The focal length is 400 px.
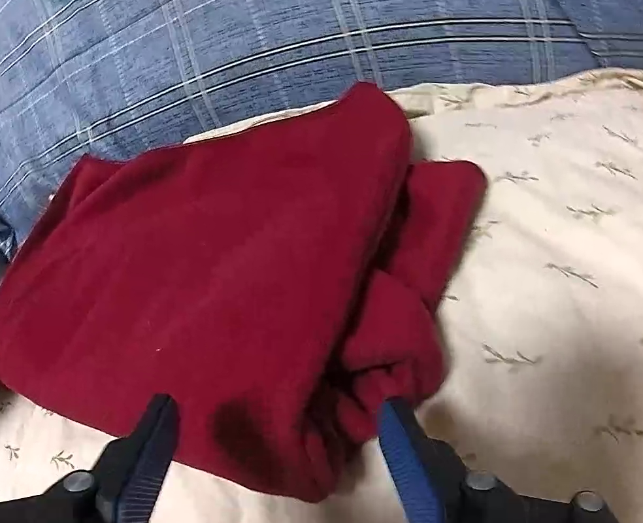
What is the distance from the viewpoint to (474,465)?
11.7 centimetres

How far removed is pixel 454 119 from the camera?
0.282 m

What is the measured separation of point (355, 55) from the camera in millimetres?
304

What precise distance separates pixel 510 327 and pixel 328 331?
7.5 cm

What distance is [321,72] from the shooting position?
317mm

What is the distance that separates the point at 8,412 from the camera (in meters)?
0.224

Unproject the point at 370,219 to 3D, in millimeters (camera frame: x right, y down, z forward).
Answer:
(21, -18, 172)

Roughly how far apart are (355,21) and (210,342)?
27.6 centimetres

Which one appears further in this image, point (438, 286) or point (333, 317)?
point (438, 286)

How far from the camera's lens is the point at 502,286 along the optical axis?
0.165 metres

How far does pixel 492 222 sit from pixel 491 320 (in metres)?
0.060

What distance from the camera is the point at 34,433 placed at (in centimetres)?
20.3

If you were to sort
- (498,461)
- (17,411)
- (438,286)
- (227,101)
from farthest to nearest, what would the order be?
(227,101) → (17,411) → (438,286) → (498,461)

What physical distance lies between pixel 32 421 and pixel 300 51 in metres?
0.357

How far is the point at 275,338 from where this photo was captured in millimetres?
147

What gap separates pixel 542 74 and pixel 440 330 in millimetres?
255

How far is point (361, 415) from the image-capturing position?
0.466ft

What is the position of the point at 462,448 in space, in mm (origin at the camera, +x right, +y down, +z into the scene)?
(51, 63, 123)

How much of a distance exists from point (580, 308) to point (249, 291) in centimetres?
13.9

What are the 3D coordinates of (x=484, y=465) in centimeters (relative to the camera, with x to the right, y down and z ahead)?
(5.7, 6.6, 11.5)

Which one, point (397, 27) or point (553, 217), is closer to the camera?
point (553, 217)

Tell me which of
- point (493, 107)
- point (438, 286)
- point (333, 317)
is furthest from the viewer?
point (493, 107)

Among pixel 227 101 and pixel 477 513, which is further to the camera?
pixel 227 101
